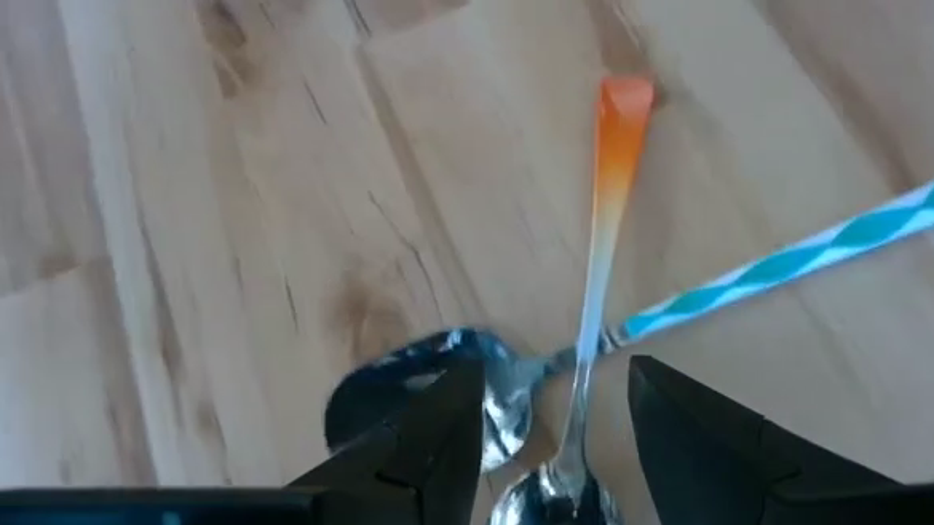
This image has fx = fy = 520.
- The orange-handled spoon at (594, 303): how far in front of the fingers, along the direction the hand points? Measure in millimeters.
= 37
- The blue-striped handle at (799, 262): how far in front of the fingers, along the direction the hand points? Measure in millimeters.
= 37
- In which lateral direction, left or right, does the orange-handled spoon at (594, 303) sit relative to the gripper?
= right
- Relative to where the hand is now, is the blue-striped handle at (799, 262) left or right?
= right
